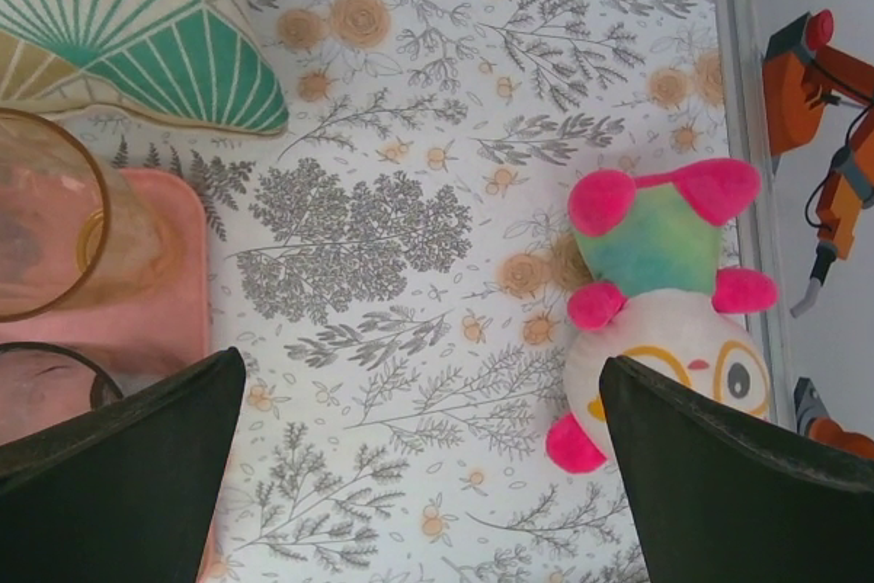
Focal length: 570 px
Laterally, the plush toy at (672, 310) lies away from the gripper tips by 0.140 m right.
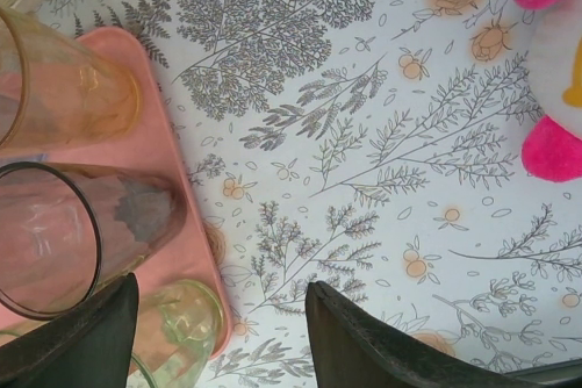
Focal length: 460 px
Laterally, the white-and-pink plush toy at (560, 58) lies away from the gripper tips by 0.166 m right.
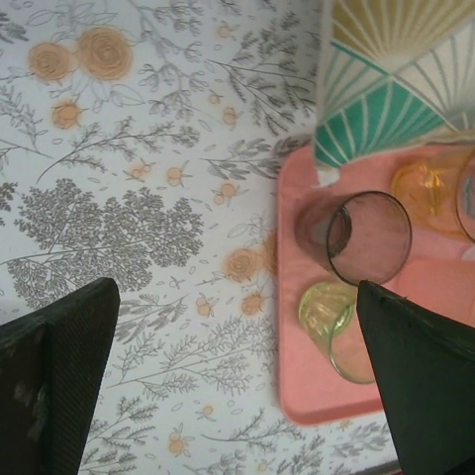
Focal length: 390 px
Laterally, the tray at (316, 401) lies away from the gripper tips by 0.082 m right.
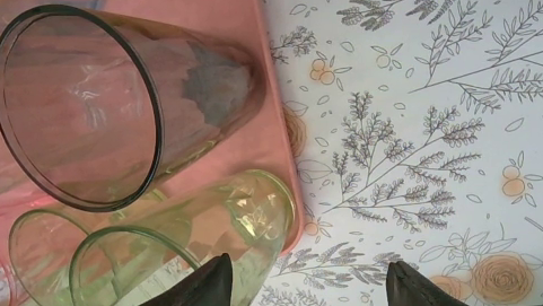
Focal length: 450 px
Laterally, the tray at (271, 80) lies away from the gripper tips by 0.027 m left.
